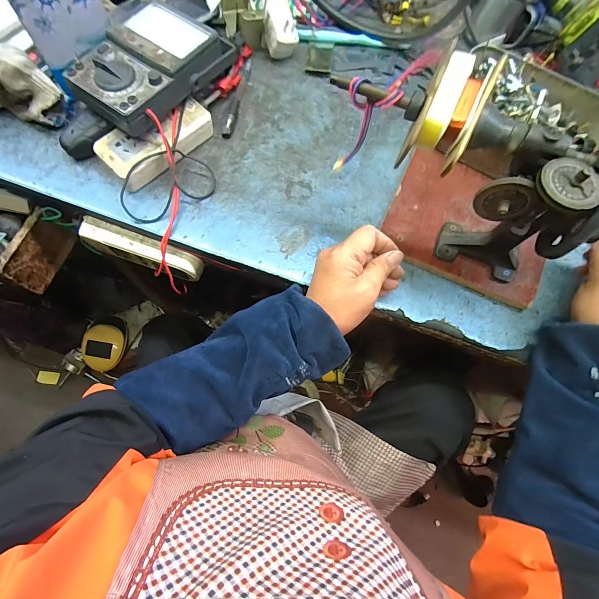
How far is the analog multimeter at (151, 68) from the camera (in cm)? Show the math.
Edges: (192, 18), (103, 118)
Actual size: about 16.9 cm
Size in pixels = sqrt((192 - 103)^2 + (118 - 18)^2) = 134 px
Focal length: about 320 px
Depth = focal length * actual size / size in pixels = 320 * 16.9 / 134 = 40.4 cm
